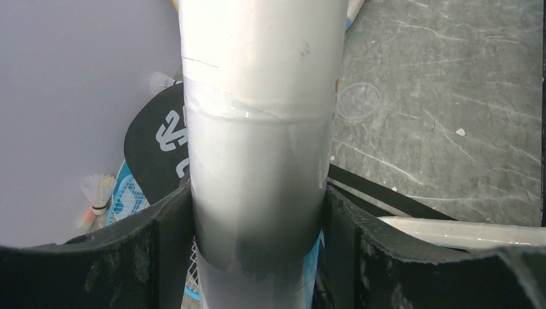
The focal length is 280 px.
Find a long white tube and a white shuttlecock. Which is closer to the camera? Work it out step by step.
Long white tube: pixel (262, 46), depth: about 8.4 cm
White shuttlecock: pixel (99, 183), depth: about 57.9 cm
Comparison: 8.4 < 57.9
Closer: long white tube
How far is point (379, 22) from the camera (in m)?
0.481
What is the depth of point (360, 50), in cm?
47.0
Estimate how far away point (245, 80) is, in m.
0.088
